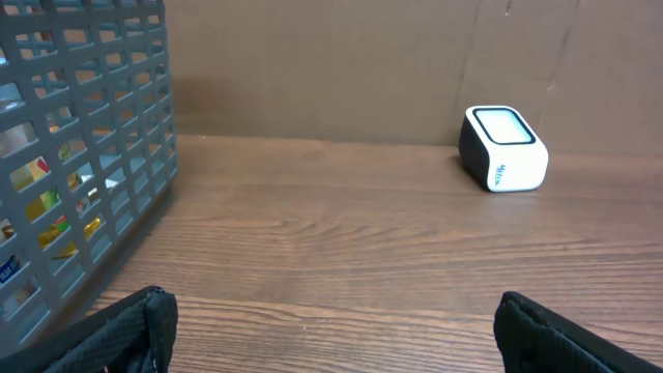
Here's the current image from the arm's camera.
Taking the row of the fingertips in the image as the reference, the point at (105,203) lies above it.
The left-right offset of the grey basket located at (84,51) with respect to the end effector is 6.9 in left.
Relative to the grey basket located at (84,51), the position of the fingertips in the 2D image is lower.
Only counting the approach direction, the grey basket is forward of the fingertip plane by 7.2 in.
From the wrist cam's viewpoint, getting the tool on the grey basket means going up.
